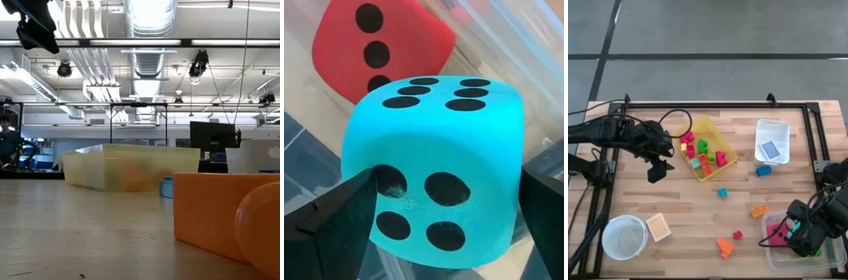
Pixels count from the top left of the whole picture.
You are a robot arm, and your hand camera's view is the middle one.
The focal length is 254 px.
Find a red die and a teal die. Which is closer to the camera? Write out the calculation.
Red die: at (382, 51), depth ≈ 16.6 cm
Teal die: at (434, 168), depth ≈ 9.9 cm
Compare the depths: 9.9 < 16.6
Closer: teal die
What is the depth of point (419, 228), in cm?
11.1
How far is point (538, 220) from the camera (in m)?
0.09
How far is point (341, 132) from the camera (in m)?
0.28
